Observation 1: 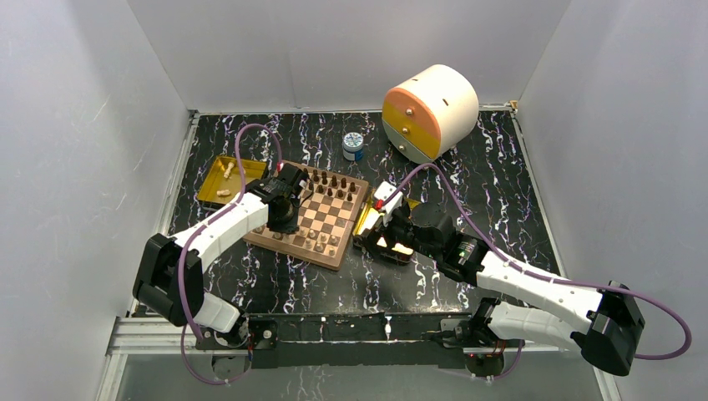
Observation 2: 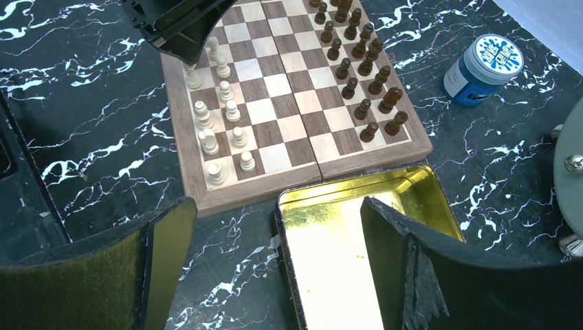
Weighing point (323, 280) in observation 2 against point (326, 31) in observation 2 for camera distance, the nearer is point (323, 280) in observation 2.
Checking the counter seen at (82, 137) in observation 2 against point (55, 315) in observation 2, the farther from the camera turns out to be the counter seen at (82, 137) in observation 2.
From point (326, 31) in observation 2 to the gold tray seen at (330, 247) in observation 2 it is 0.271 m.
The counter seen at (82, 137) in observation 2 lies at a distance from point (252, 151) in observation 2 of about 0.201 m.
